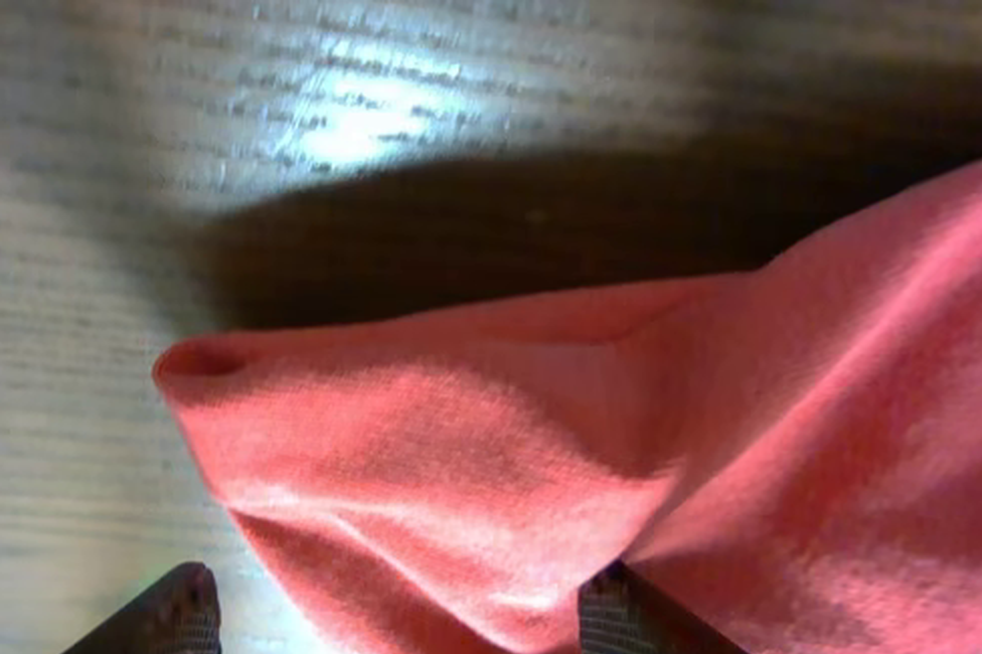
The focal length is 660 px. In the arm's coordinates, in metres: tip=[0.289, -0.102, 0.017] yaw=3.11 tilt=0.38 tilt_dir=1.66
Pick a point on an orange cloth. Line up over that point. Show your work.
Orange cloth: pixel (755, 431)
Going straight down, the gripper lands at: (394, 561)
Error right in the image ≈ 0.044 m
Error up in the image ≈ 0.030 m
Image right, in the arm's axes = (cos(yaw), sin(yaw)) = (cos(3.11), sin(3.11)) = (-1.000, 0.032)
Image up, in the arm's axes = (-sin(yaw), cos(yaw)) = (-0.032, -1.000)
Move = error right × image right + error up × image up = 0.044 × (-1.000, 0.032) + 0.030 × (-0.032, -1.000) = (-0.045, -0.029) m
New position = tip + move = (0.289, -0.102) + (-0.045, -0.029) = (0.244, -0.131) m
Length of the move = √((-0.045)² + (-0.029)²) = 0.054 m
Lined up to begin with (within 0.02 m)? 0.054 ≥ 0.02, so no
